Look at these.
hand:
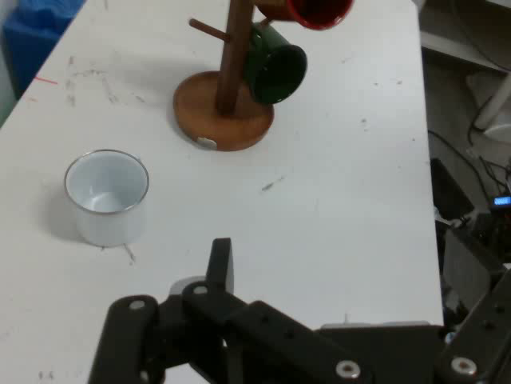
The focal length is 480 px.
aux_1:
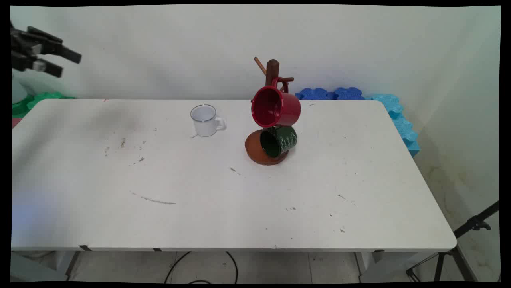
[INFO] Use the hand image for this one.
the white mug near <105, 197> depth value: 56.7 centimeters
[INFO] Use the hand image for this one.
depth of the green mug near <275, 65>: 63.6 centimeters
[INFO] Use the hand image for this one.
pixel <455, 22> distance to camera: 159.6 centimeters
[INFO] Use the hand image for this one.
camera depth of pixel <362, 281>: 59.3 centimeters
